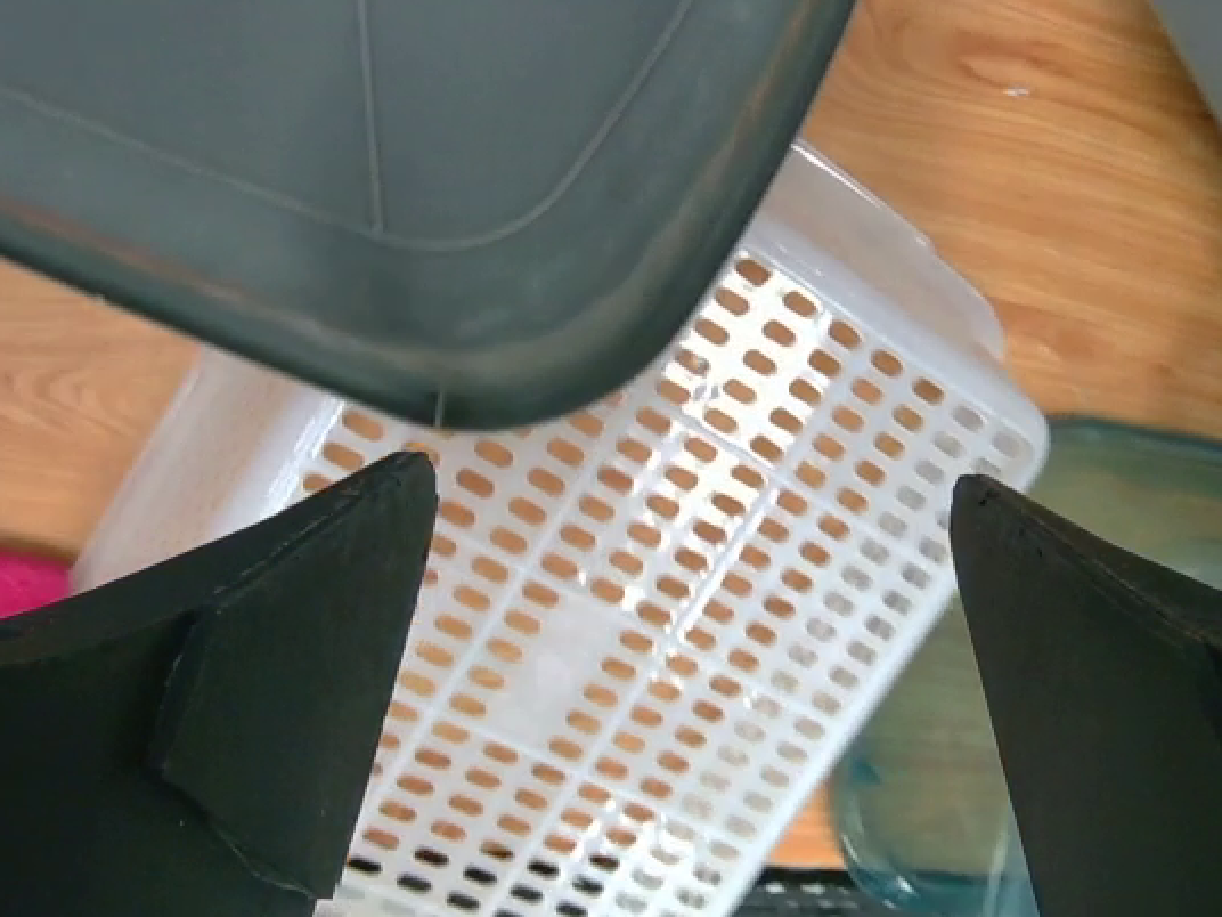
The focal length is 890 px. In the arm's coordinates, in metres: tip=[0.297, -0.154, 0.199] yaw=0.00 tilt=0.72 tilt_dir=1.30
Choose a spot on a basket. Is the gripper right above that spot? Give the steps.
Basket: at (687, 575)
Going straight down, the gripper lands at: (618, 389)
Offset right in the image ≈ 0.020 m
Offset up in the image ≈ -0.054 m
Image right, in the arm's axes = (cos(yaw), sin(yaw)) = (cos(0.00), sin(0.00)) = (1.000, 0.000)
Image up, in the arm's axes = (-sin(yaw), cos(yaw)) = (0.000, 1.000)
Move = offset right · image right + offset up · image up = 0.020 · (1.000, 0.000) + (-0.054) · (0.000, 1.000) = (0.020, -0.054) m
New position = tip + move = (0.297, -0.154) + (0.020, -0.054) = (0.317, -0.208) m
Length of the move = √(0.020² + (-0.054)²) = 0.058 m
Lined up (within 0.02 m)? 0.058 ≥ 0.02, so no
